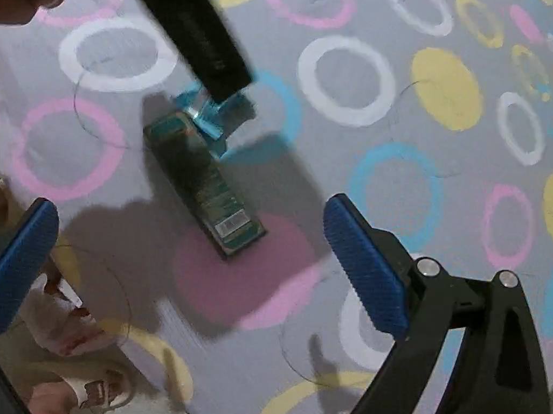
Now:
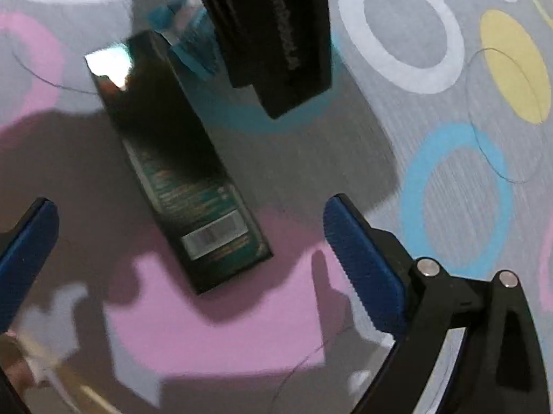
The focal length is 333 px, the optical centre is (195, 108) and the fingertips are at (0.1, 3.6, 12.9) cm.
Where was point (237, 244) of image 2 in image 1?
[245, 227]
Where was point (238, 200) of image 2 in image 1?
[242, 202]
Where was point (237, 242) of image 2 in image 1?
[245, 226]
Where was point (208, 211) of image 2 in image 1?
[226, 210]
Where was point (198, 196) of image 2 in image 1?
[219, 202]
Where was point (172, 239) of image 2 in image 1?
[207, 228]
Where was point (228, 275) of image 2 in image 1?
[242, 246]
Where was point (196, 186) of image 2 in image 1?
[217, 197]
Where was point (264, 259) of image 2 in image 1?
[262, 235]
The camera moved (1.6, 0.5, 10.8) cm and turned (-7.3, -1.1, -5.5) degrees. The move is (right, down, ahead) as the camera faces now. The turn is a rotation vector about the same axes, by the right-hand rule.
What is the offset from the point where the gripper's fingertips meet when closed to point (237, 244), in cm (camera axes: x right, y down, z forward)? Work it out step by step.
In image 1: (245, 227)
Lens distortion: small
Without the rotation = (245, 227) rotated by (7.3, 1.1, 5.5) degrees = (240, 186)
Shift in y = 186 - 244 = -58 px
Pixels from centre = 186 - 108 = 78 px
Depth = (focal length * move down - pixels from centre * move ahead) / shift = (333 * 0.5 - 78 * 10.8) / (-58) = (166.5 - 842.4) / (-58) = -675.9 / (-58) = 11.7 cm
Right of the camera: about 1.6 cm
Down from the camera: about 5.1 cm
Offset = (right, down, depth) - fingertips = (1.6, 5.1, 11.7) - (0.1, 3.6, 12.9) = (1.5, 1.5, -1.2) cm
Between the fingers? maybe
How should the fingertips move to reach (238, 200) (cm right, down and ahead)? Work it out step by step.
In image 1: (242, 202)
Lens distortion: too large to triangulate
Depth: about 12.9 cm
Right of the camera = (x - centre x) * depth / focal length = (238 - 195) * 12.9 / 333 = 1.7 cm
Down from the camera = (y - centre y) * depth / focal length = (200 - 108) * 12.9 / 333 = 3.6 cm
Offset = (right, down, depth) - fingertips = (1.7, 3.6, 12.9) - (0.1, 3.6, 12.9) = (1.6, 0.0, 0.0) cm
Between the fingers? yes
